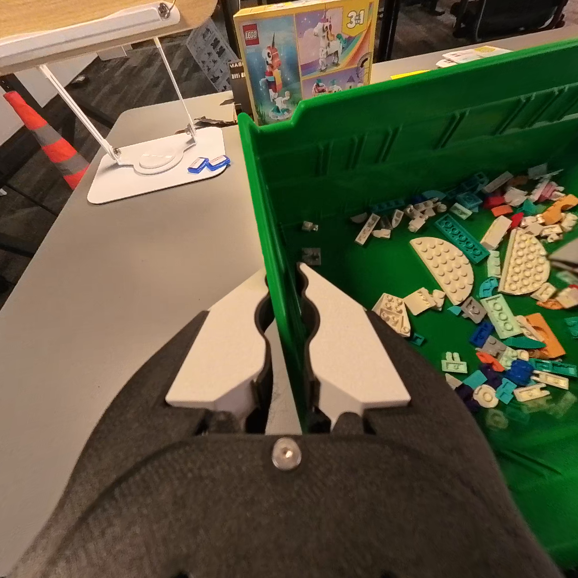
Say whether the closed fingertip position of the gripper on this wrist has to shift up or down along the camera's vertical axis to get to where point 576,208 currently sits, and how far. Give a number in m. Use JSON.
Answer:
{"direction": "up", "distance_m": 0.057}

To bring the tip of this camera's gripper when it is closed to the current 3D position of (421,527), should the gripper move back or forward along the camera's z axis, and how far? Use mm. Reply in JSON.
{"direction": "back", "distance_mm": 111}

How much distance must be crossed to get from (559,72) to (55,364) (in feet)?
1.485

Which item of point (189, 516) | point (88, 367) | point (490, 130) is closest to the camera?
point (189, 516)

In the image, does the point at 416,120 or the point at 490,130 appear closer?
the point at 416,120

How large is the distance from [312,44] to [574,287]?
1.375ft

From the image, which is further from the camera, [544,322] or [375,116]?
[544,322]

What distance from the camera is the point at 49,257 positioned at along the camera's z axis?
0.320 metres

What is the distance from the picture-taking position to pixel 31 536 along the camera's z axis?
0.167 meters

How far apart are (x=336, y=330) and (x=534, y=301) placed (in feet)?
0.687

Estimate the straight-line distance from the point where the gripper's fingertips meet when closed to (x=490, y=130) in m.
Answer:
0.182

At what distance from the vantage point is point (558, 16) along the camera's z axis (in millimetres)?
1426

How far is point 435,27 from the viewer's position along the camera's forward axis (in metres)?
2.793

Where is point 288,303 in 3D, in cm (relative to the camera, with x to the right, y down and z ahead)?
(0.0, 0.7, 11.4)

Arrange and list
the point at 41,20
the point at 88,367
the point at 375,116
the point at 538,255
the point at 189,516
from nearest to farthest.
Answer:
the point at 189,516 < the point at 375,116 < the point at 538,255 < the point at 88,367 < the point at 41,20

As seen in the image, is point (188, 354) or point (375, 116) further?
point (375, 116)

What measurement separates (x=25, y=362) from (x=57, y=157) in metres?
1.256

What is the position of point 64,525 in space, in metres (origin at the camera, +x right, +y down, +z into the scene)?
(-0.041, 0.043, 0.044)

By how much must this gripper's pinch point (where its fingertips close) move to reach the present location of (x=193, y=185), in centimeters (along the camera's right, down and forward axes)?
(-14.6, -14.2, 21.7)

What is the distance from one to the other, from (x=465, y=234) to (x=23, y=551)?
0.405 metres

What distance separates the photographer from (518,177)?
0.748ft

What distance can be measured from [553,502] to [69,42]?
52.8cm

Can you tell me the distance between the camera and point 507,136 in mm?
188

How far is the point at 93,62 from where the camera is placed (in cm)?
363.6

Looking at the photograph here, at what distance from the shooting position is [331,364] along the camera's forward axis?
0.242 feet

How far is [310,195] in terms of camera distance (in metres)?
0.195

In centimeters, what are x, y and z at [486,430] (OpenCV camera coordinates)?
(13.5, 9.6, 16.6)
